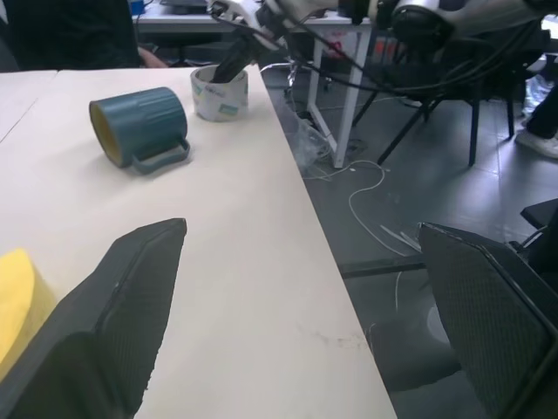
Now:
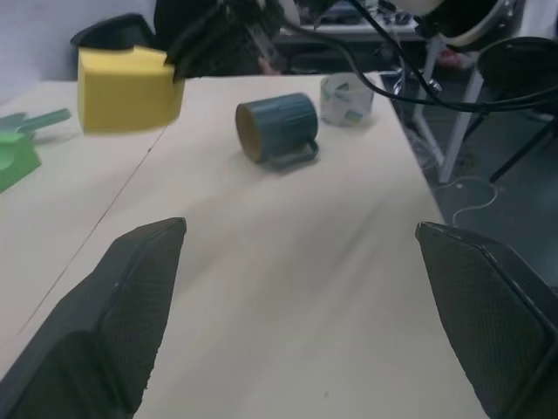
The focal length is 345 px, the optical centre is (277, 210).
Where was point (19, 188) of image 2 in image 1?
out of view
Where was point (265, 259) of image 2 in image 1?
hidden
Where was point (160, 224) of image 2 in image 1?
on the gripper
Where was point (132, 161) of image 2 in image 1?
out of view
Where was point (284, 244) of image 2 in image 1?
hidden
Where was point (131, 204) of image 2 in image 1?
out of view
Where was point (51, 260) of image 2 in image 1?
out of view
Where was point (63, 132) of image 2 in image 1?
out of view
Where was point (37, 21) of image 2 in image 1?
out of view
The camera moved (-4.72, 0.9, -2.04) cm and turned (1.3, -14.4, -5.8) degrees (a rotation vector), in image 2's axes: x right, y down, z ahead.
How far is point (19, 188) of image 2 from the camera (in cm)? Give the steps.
In image 1: out of view, so can't triangulate
Depth by eye ≈ 48.2 cm
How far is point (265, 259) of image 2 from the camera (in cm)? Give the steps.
In image 1: hidden, so can't triangulate
Depth by eye ≈ 34.9 cm
